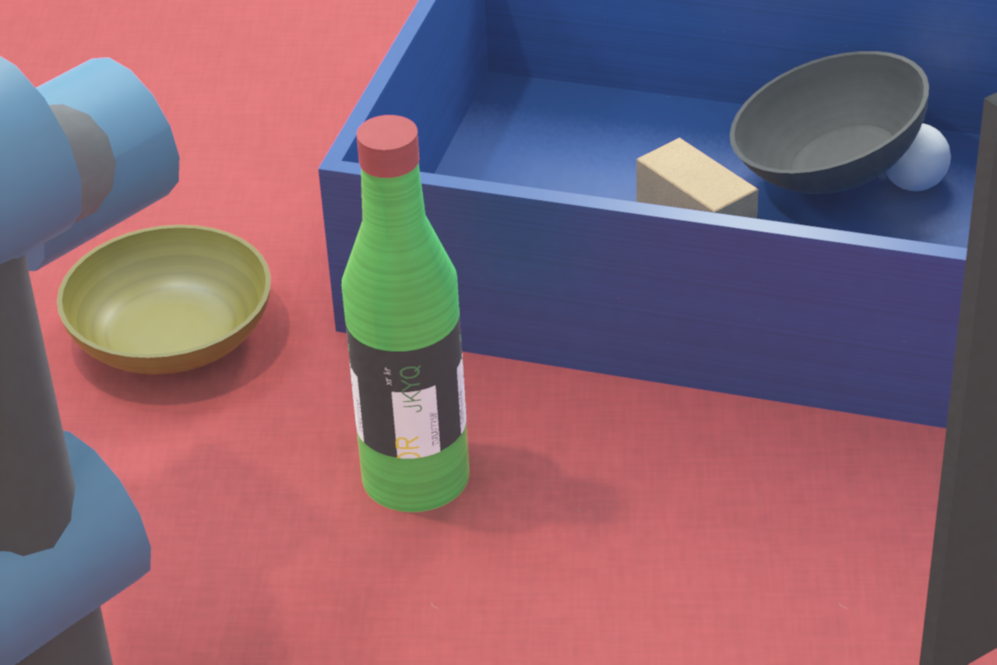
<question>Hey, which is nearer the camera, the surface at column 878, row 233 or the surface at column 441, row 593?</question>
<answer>The surface at column 441, row 593 is nearer the lens.</answer>
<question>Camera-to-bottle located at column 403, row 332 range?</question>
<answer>Maybe 1.17 meters.</answer>
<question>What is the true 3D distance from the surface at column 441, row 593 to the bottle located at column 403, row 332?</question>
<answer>The distance is about 0.14 meters.</answer>
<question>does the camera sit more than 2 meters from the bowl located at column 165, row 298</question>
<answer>no</answer>
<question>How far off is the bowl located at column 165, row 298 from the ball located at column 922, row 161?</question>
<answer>approx 0.48 meters</answer>
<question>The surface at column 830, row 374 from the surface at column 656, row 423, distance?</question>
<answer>It comes to 0.10 meters.</answer>
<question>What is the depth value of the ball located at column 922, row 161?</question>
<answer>The camera is 1.43 meters from the ball located at column 922, row 161.</answer>
